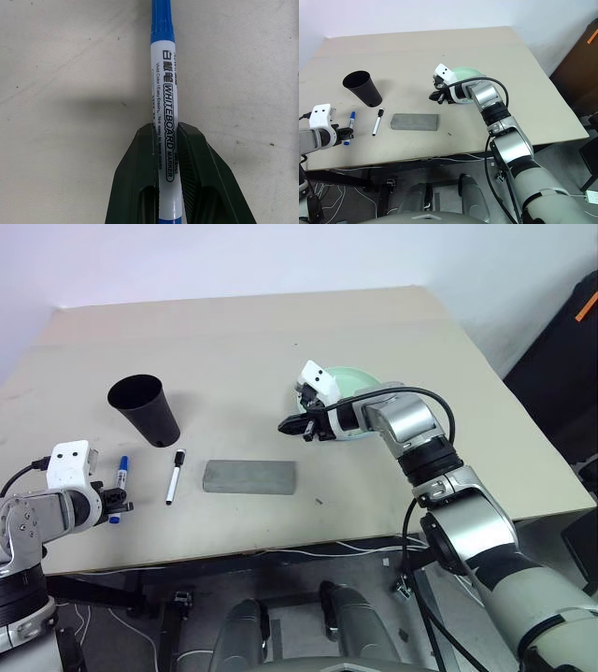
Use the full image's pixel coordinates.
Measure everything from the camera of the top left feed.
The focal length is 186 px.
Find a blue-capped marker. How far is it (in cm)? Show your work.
Pixel: (163, 70)
Endpoints: (152, 112), (177, 111)
Size in pixels = sqrt((177 - 152)^2 + (112 - 111)^2) = 25 px
Real size ≈ 1.2 cm
Distance from the camera = focal length * real size / size in pixels = 186 * 1.2 / 25 = 8.9 cm
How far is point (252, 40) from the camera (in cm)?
11.0
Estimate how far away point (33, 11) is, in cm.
11.3
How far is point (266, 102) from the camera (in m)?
0.108
